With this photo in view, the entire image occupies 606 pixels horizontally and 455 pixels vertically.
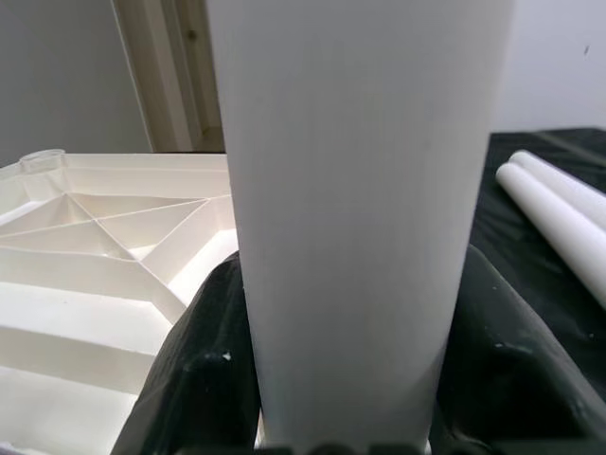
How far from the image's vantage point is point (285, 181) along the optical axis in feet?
0.172

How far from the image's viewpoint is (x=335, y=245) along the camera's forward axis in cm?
5.2

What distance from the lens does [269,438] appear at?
0.229 ft

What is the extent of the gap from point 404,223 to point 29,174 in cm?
40.1

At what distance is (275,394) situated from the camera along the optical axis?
2.52 inches

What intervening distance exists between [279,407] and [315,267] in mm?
28

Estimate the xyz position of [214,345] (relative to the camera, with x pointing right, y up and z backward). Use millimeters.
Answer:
(-13, -18, -55)

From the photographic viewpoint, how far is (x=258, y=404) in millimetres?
65

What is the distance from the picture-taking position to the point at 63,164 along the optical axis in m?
0.355

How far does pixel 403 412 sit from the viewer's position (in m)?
0.062

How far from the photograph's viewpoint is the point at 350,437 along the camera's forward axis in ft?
0.210

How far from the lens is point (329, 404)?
0.061 meters

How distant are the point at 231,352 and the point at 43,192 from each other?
374 mm

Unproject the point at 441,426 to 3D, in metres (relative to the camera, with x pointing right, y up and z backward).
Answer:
(0.023, -0.034, -0.063)

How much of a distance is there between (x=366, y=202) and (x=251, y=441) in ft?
0.142

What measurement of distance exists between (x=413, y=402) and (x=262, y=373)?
0.082 feet

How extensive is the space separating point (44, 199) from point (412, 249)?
0.389 metres

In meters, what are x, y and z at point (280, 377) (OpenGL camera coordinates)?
(-0.004, -0.025, -0.062)
